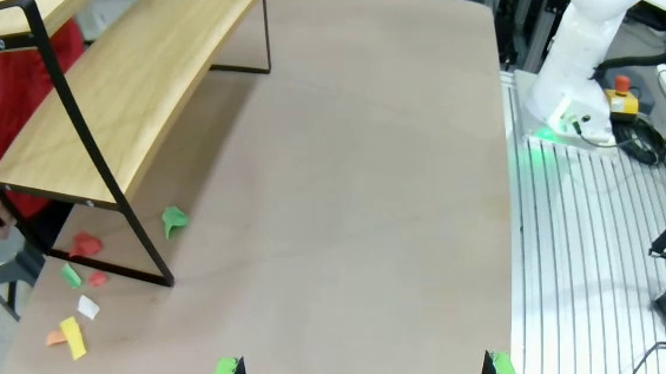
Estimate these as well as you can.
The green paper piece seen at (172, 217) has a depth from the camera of 20.2 in.
